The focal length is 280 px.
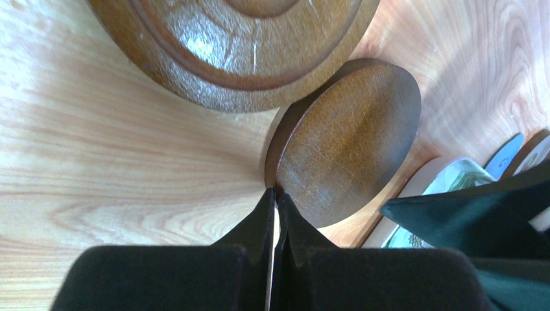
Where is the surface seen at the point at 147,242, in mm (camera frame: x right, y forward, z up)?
(-63, 133, -40)

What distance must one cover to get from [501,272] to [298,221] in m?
0.099

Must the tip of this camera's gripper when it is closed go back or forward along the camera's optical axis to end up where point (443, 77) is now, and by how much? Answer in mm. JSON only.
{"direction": "forward", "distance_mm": 43}

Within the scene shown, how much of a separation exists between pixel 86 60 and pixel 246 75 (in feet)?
0.166

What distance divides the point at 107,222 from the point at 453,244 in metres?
0.208

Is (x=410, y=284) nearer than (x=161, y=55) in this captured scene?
Yes

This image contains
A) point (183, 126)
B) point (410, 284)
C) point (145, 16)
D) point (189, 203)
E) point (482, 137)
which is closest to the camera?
point (410, 284)

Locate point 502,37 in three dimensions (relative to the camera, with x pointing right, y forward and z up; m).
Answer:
(0.166, 0.206, 0.091)

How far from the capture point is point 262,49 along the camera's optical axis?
0.104 meters

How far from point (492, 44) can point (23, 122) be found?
0.898 ft

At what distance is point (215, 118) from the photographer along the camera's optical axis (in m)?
0.118

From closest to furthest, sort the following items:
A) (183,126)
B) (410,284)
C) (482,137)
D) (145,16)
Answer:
(410,284) < (145,16) < (183,126) < (482,137)

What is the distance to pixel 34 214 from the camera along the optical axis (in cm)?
9.9

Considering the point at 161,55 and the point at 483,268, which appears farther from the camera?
the point at 483,268

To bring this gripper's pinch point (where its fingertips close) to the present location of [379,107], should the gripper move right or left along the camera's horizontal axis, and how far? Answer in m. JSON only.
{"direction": "right", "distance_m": 0.055}

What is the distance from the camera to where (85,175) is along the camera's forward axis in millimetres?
102

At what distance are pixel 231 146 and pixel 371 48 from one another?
0.087m

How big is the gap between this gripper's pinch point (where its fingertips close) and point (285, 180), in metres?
0.010

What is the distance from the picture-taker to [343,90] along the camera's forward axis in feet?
0.437

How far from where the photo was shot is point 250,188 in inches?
5.91

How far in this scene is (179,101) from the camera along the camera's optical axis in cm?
10.6

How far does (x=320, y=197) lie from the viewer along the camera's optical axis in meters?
0.165

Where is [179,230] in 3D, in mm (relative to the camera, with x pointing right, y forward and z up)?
(-50, 140, -36)

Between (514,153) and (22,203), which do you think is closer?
(22,203)

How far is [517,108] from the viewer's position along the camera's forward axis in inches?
11.81

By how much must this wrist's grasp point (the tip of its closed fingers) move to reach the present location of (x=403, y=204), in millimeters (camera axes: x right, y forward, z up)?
(85, 41, -13)

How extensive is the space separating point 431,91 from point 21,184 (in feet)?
0.735
